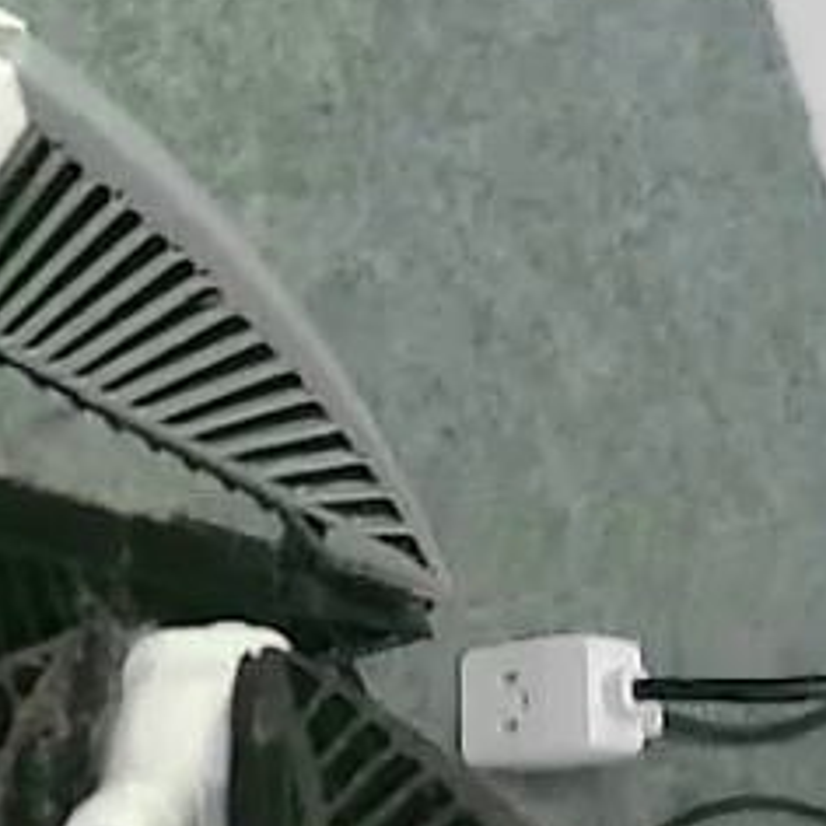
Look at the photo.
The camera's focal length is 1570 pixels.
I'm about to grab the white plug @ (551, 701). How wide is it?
Looks like 0.03 m.
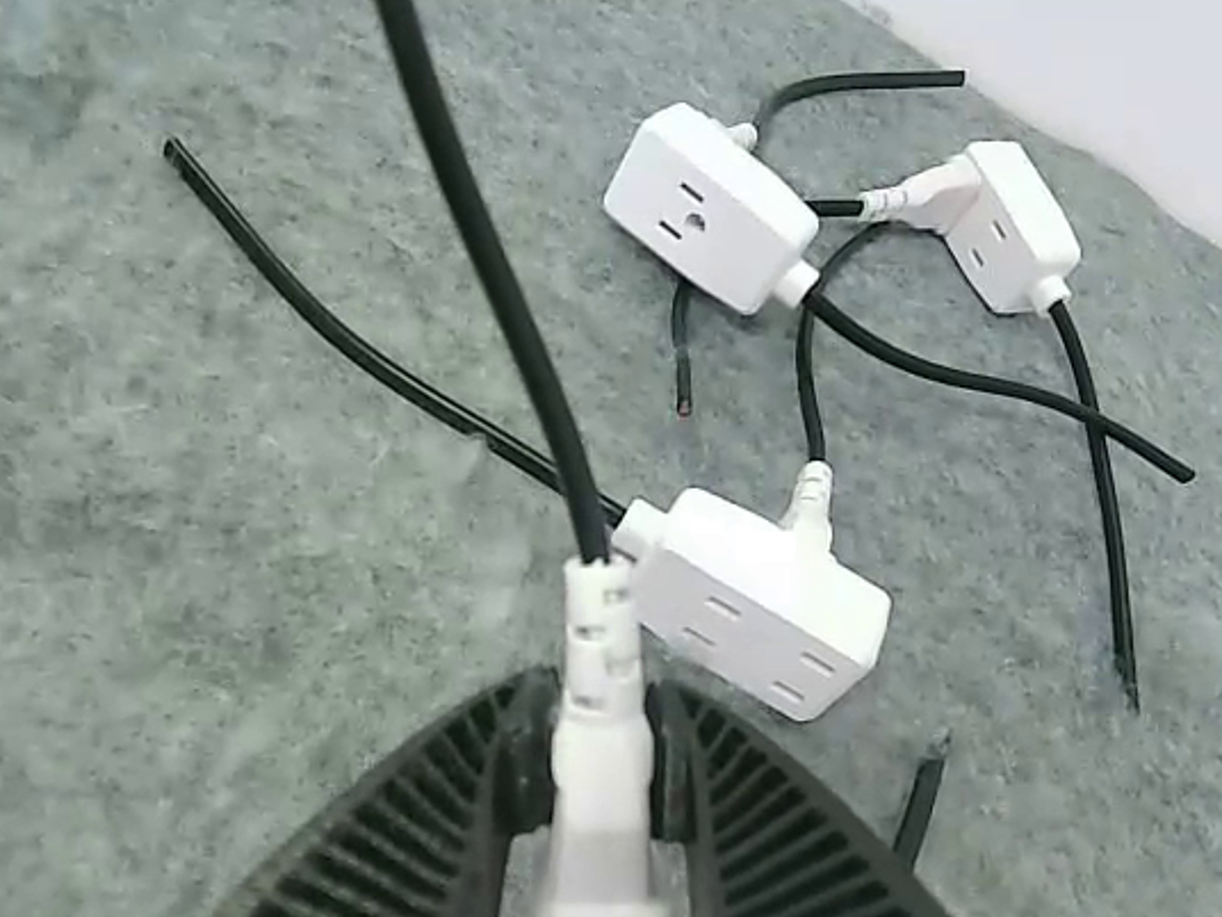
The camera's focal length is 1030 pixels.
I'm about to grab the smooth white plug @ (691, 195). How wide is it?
Looks like 0.03 m.
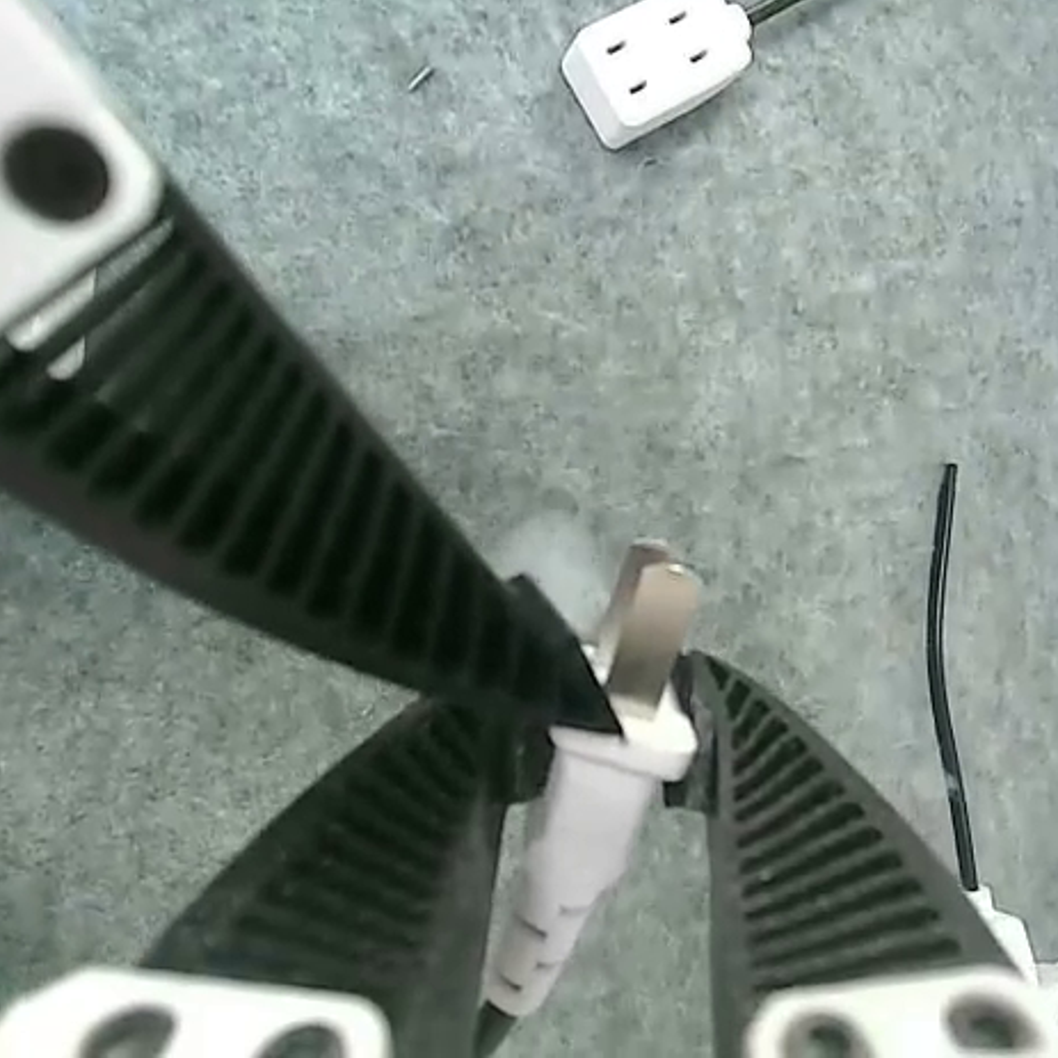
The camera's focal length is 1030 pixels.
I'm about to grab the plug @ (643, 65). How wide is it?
Looks like 0.04 m.
